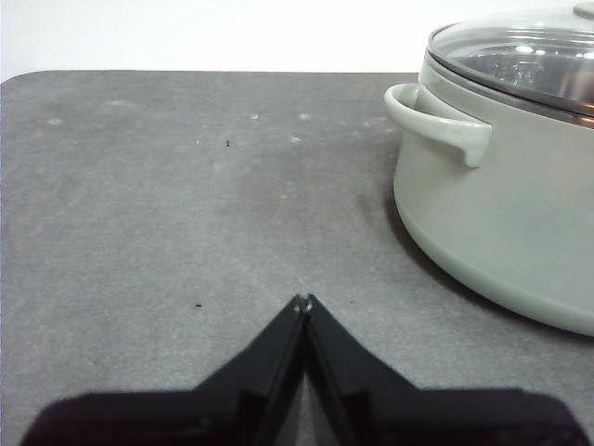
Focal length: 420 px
Measured from the camera, pixel (419, 152) is 27.0cm away.
The z-distance from the camera to pixel (550, 99) is 19.6cm.
The estimated distance from pixel (260, 394) to pixel (160, 217) is 30.3cm.
In camera coordinates, pixel (431, 75) has a depth of 25.8cm.
Between pixel (160, 217) and pixel (260, 394), the one that comes first in depth is pixel (260, 394).
From the viewpoint of this photo, pixel (137, 409) is 5.4cm away.
In the real scene, pixel (419, 152) and pixel (550, 99) are separated by 8.5cm, point to point.
